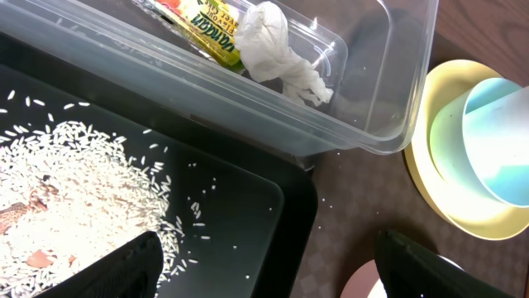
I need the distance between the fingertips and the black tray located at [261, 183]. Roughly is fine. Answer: around 120 millimetres
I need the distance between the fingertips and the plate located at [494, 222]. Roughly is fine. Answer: around 294 millimetres
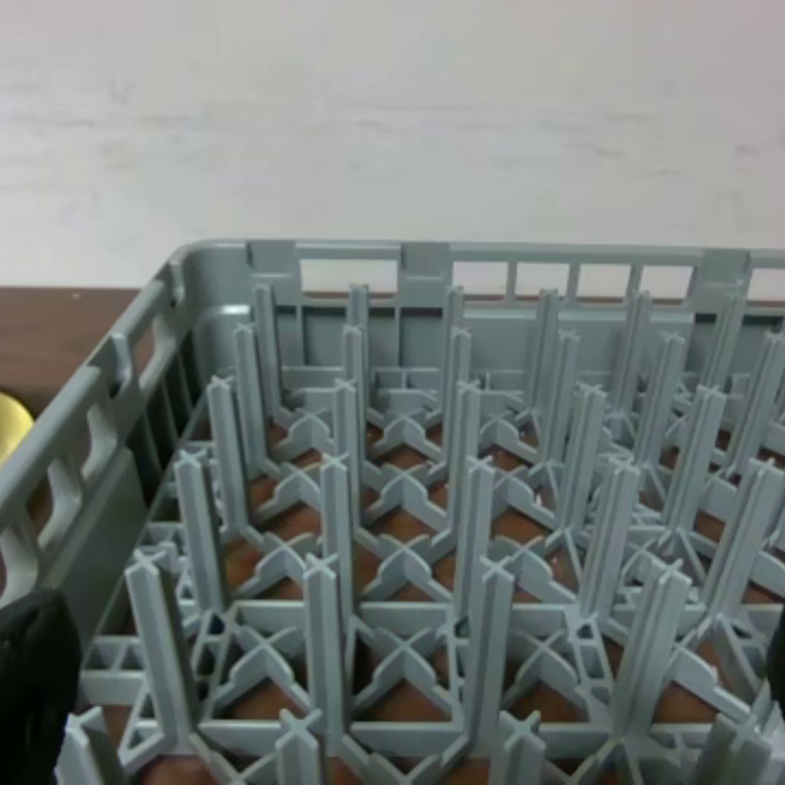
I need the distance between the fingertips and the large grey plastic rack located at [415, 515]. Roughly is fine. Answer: around 261 millimetres
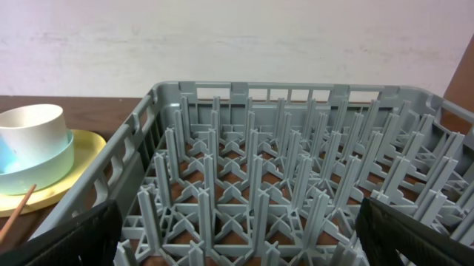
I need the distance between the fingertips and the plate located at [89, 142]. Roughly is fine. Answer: around 410 millimetres
